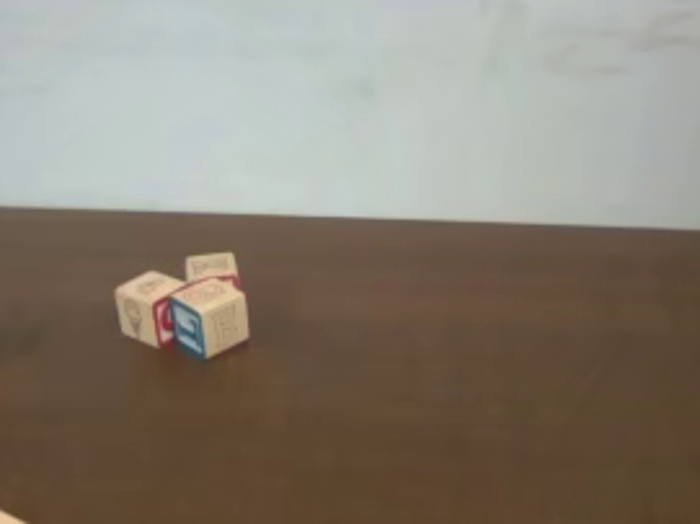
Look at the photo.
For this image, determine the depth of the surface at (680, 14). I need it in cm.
Roughly 54.0 centimeters from the viewpoint.
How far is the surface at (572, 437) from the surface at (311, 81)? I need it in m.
It comes to 0.321 meters.
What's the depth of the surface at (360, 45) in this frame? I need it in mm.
I'd estimate 580 millimeters.
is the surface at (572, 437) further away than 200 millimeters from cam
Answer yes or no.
yes
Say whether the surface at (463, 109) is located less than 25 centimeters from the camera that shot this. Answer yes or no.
no
